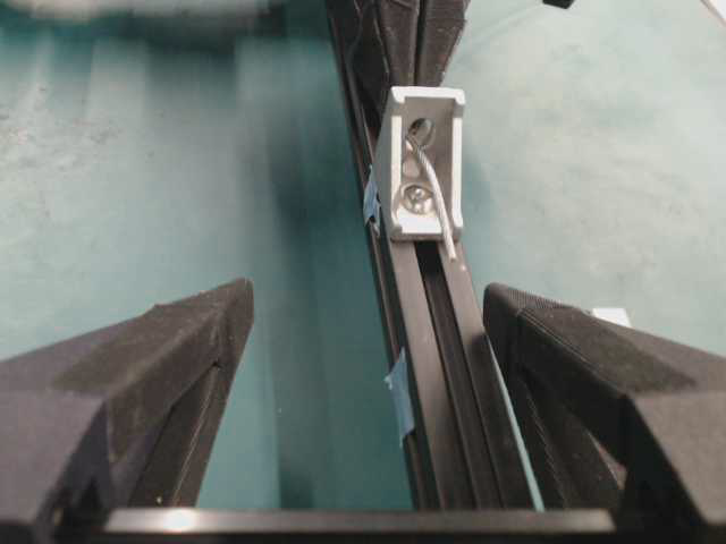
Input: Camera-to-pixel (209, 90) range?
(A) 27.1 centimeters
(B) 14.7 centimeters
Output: A
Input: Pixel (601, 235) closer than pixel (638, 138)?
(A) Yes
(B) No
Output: A
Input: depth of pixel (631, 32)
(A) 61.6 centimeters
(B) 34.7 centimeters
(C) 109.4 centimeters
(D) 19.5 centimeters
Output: B
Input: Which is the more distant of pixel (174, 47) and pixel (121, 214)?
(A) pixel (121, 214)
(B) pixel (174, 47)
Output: B
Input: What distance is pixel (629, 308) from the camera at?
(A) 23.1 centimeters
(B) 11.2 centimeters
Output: A
